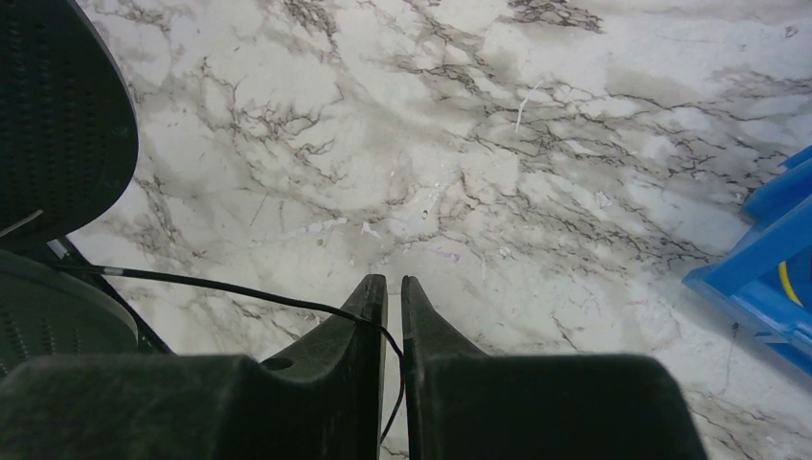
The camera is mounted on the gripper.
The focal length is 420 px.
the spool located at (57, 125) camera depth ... 4.3 inches
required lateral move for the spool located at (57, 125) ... left
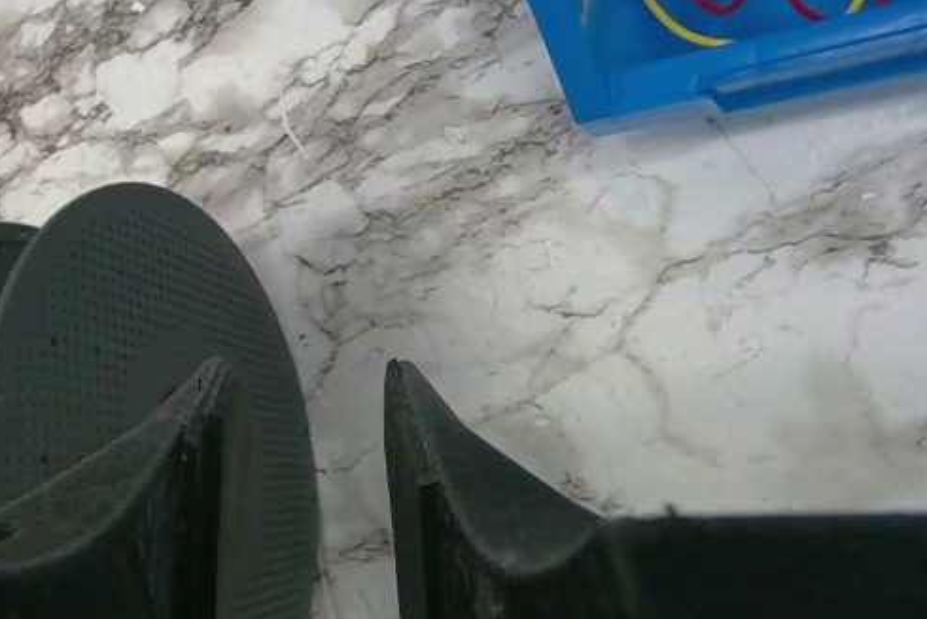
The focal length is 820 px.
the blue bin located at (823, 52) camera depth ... 9.4 inches
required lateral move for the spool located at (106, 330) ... left
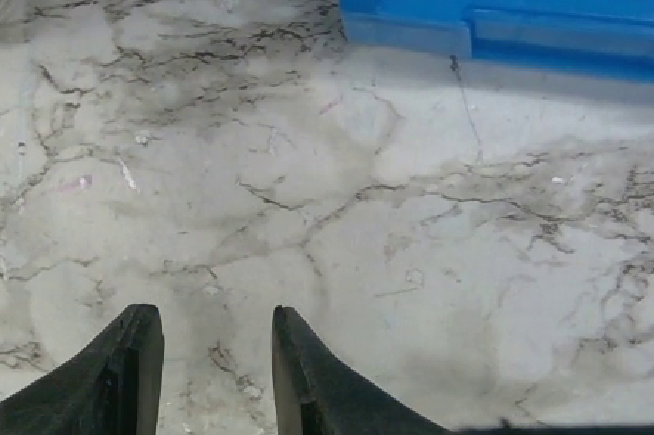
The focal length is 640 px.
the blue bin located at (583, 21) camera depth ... 7.4 inches
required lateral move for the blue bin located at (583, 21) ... right
